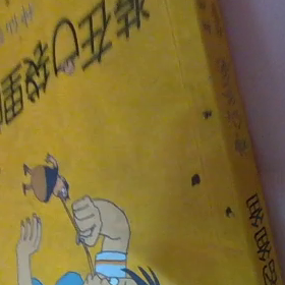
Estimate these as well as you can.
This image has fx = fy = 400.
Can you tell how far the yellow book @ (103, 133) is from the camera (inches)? Approximately 4.4 in.
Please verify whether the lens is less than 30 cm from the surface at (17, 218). Yes.
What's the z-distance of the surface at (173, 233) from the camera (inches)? Approximately 3.8 in.
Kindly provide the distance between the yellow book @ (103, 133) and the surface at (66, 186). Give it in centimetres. Approximately 2.2 cm.
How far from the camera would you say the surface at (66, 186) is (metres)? Approximately 0.122 m.
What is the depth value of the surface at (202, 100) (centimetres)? Approximately 9.3 cm.
